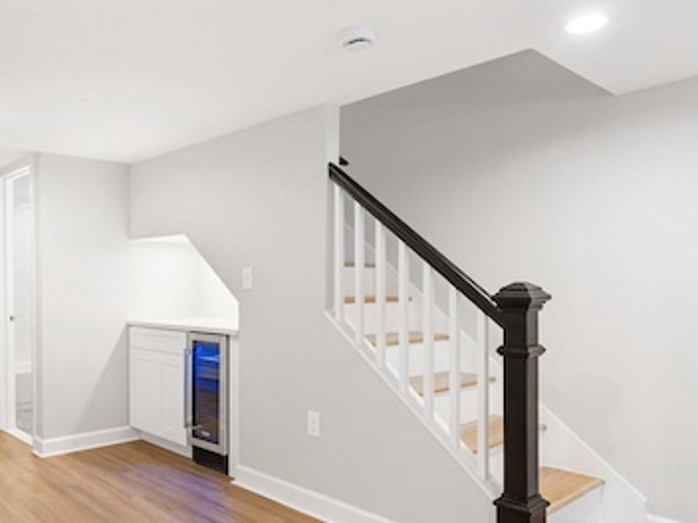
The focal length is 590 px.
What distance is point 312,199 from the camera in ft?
10.2

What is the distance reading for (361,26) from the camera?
2.23m

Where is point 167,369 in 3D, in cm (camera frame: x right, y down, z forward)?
(-126, 75, 391)

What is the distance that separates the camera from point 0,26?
1.99 meters

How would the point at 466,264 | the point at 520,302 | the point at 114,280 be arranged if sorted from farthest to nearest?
the point at 114,280
the point at 466,264
the point at 520,302

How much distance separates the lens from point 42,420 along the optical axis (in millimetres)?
3762

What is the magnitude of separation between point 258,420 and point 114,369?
58.5 inches

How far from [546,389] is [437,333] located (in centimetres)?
62

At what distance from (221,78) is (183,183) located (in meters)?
1.39

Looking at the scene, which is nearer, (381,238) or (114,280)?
(381,238)

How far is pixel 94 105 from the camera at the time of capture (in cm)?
291

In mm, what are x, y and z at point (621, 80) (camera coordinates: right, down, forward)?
(1180, -800, 2958)

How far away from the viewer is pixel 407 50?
251 cm

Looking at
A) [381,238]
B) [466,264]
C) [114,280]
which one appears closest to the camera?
[381,238]

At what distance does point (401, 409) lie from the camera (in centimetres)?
274

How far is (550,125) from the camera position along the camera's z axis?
3.31m

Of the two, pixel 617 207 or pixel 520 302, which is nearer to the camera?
pixel 520 302

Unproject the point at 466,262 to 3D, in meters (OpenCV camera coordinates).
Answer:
(0.64, 0.01, 3.56)

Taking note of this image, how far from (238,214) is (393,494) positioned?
1.77 m

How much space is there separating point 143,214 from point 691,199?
128 inches

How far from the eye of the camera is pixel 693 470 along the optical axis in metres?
2.90

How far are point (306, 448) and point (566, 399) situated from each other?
1.35 metres
